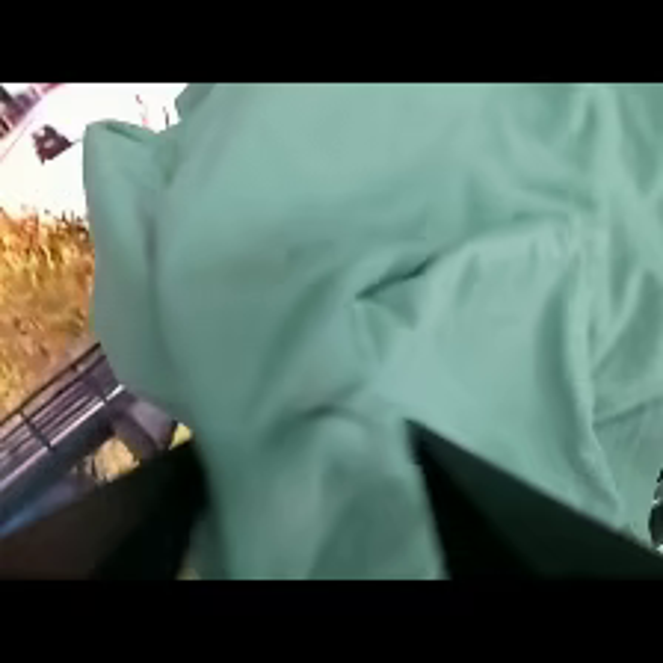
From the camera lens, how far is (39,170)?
0.308 m

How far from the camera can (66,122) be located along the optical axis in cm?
30.3

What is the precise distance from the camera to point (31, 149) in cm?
30.6

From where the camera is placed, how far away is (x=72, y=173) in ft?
1.013

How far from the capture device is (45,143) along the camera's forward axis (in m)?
0.305

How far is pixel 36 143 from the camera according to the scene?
30.4cm
